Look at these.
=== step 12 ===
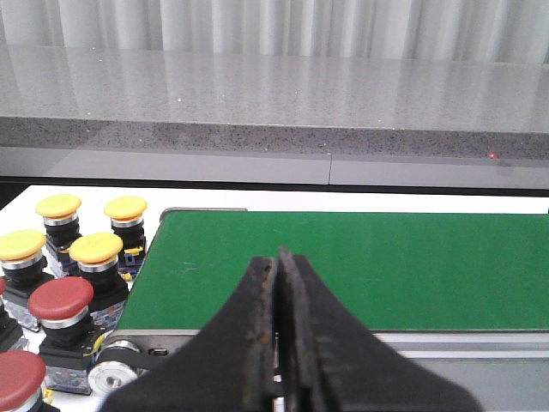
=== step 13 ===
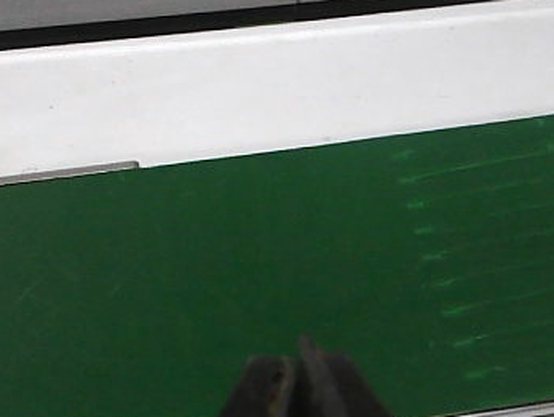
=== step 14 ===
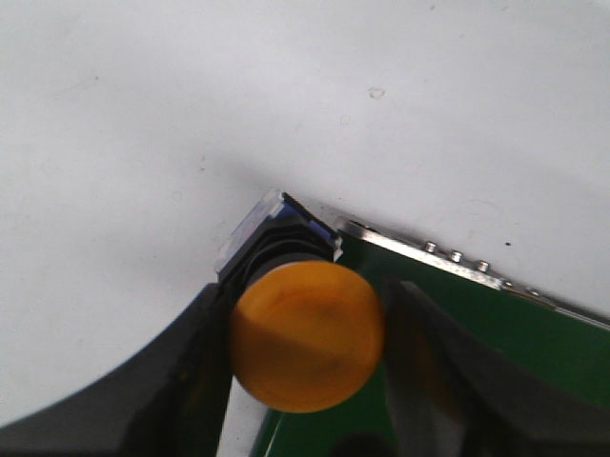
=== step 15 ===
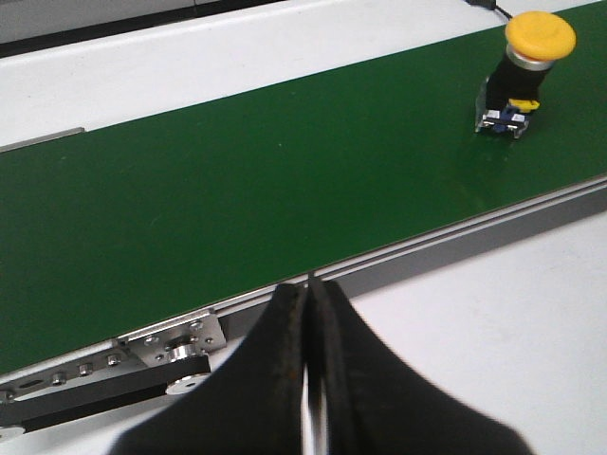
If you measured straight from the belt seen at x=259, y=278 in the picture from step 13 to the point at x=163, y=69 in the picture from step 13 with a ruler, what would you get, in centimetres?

23.9 centimetres.

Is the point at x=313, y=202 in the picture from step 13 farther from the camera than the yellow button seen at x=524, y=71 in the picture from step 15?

Yes.

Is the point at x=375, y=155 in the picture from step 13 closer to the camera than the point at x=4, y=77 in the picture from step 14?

No.

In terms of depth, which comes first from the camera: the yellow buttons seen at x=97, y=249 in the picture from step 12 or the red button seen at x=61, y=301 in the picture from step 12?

The red button.

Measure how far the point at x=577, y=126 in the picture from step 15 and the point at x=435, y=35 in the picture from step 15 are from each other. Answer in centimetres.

21.0 centimetres.

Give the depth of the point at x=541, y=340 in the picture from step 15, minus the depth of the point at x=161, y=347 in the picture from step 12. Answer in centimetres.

6.3 centimetres.

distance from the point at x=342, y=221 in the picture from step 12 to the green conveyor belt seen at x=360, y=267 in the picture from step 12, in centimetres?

7.1 centimetres.

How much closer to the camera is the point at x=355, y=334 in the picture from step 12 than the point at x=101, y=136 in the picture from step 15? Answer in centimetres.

24.5 centimetres.

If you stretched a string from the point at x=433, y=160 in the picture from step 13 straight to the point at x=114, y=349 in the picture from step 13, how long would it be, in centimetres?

17.3 centimetres.

